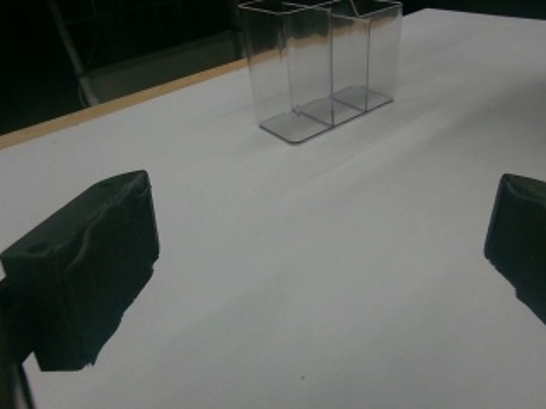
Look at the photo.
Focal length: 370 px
Please tell me whether point (260, 128) or point (391, 258) is farther from the camera.
point (260, 128)

closer to camera: point (493, 183) or point (60, 198)?
point (493, 183)

What's farther from the viewpoint: point (67, 24) or point (505, 258)?
point (67, 24)

How far is point (342, 229) from where the picture was taken? (in inches)
about 8.7 inches

